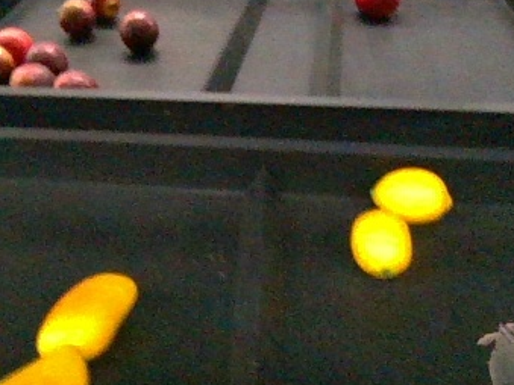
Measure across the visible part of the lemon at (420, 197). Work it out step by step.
Actual span ≈ 8.8 cm
Endpoints: (383, 178), (448, 211)
Span in pixels = √((448 - 383)² + (211 - 178)²) = 73 px
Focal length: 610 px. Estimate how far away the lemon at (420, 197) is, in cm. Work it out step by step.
Distance = focal length · actual span / span in pixels = 610 · 8.8 / 73 = 73.5 cm
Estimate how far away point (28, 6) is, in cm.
145.3
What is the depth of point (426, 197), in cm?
73.2
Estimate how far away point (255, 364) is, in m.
0.587
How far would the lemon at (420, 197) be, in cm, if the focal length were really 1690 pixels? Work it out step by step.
Distance = focal length · actual span / span in pixels = 1690 · 8.8 / 73 = 203.7 cm
